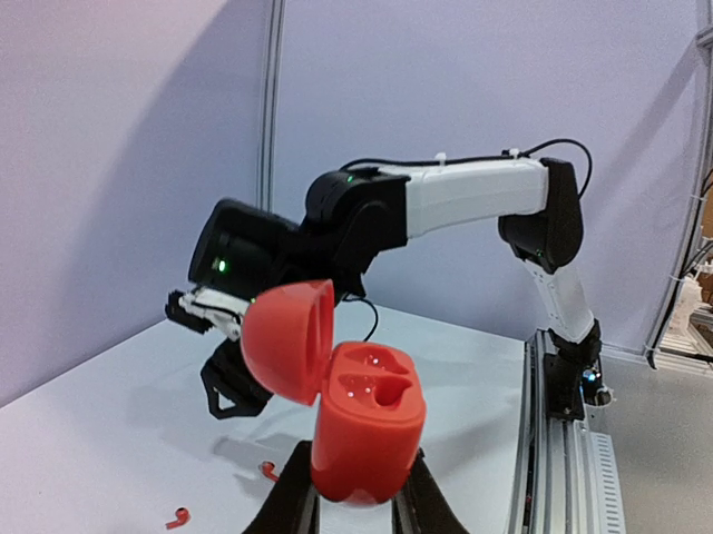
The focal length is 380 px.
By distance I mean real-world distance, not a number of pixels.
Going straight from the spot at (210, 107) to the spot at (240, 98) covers 105 millimetres.
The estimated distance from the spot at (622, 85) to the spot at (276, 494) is 860 millimetres.
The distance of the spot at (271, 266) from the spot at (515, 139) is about 644 millimetres.
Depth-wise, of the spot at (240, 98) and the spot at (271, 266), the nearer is the spot at (271, 266).
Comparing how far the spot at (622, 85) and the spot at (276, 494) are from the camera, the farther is the spot at (622, 85).
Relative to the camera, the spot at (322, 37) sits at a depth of 813 millimetres.
